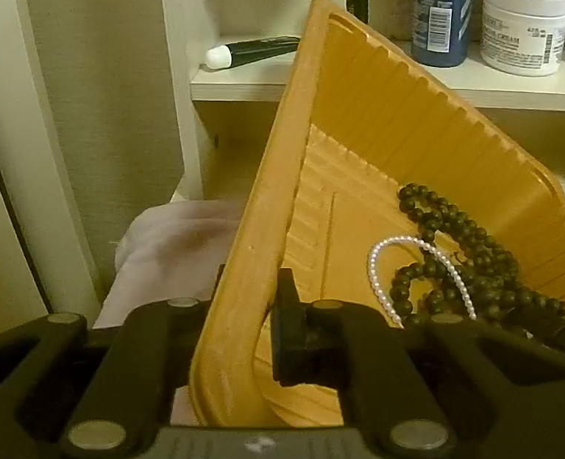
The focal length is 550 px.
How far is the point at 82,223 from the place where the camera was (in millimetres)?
552

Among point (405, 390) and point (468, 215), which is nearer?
point (405, 390)

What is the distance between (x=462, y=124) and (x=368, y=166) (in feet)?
0.21

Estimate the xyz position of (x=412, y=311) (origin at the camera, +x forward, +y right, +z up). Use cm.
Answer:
(25.5, 6.1, -4.0)

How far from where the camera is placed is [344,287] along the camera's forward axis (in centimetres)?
24.1

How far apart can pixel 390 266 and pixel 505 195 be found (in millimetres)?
120

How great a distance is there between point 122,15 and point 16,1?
90 mm

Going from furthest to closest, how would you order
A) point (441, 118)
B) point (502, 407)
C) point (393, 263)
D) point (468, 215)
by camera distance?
point (468, 215) → point (441, 118) → point (393, 263) → point (502, 407)

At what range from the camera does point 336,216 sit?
0.899ft

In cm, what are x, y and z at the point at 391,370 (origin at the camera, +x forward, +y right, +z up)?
(7.9, 1.6, -2.1)

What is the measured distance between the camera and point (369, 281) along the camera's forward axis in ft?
0.84

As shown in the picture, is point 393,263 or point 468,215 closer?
point 393,263

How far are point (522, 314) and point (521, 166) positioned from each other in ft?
0.41

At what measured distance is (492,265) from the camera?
30.9 centimetres

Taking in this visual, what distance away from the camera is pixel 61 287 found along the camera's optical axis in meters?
0.56

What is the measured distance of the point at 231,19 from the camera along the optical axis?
0.41 m

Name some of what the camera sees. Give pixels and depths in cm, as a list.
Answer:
- tilted orange tray (421,121): 31.5 cm

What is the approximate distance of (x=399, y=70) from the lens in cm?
29.4
